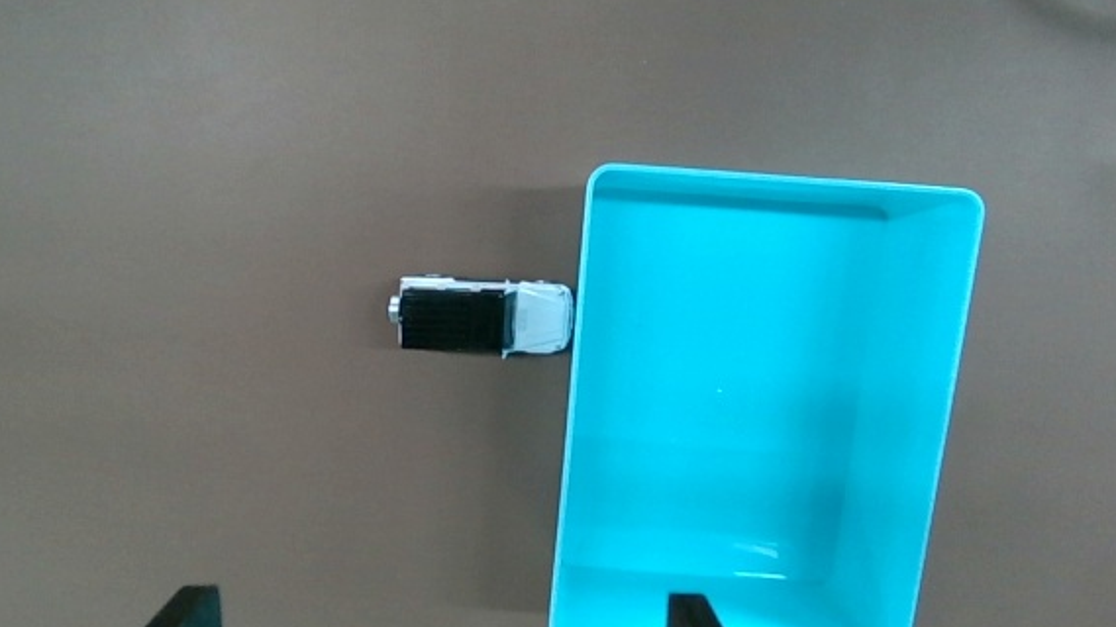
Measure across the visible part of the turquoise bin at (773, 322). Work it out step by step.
Real size ≈ 25.2 cm
Opposite edges: (570, 402), (945, 434)
Size in the image = √((945 − 570)² + (434 − 402)²) = 376 px
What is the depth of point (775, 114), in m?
0.541
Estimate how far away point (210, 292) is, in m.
0.572
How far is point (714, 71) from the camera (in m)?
0.537
